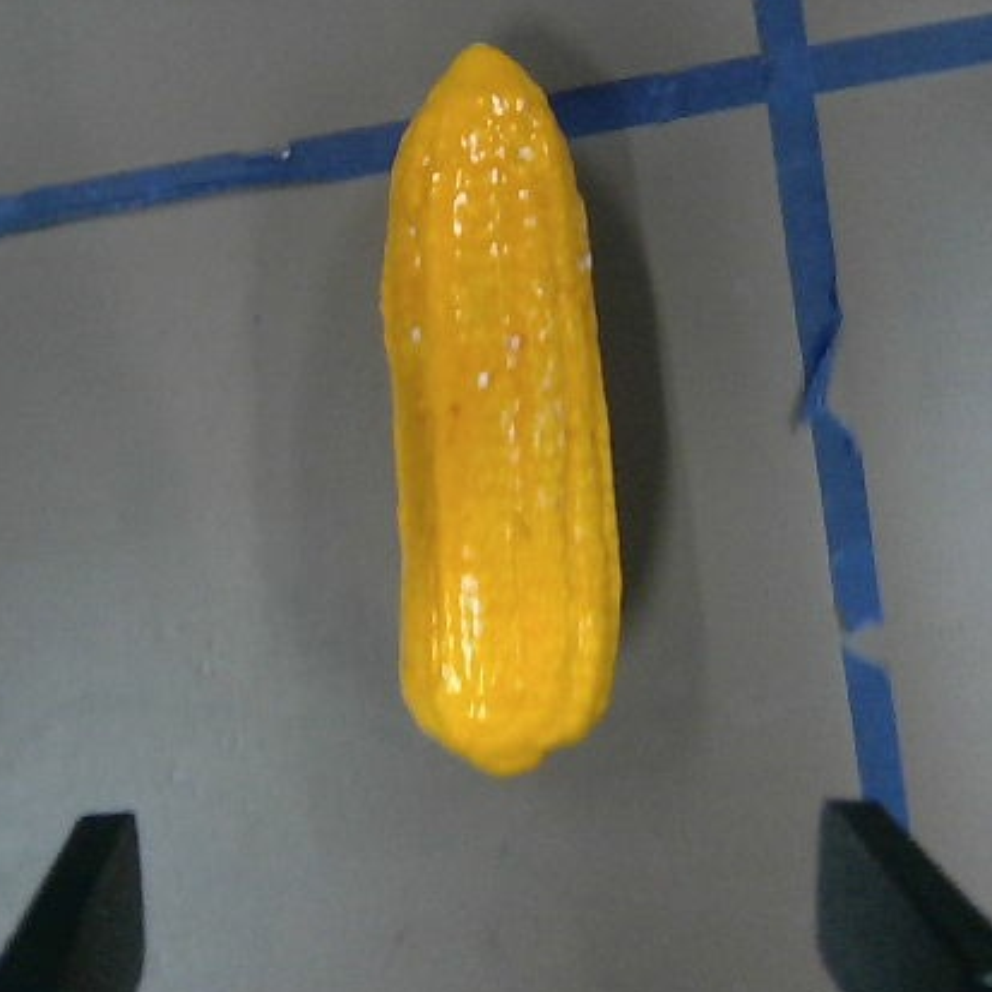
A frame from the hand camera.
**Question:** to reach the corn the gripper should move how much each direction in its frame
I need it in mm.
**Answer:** Right 8mm / up 47mm / forward 42mm

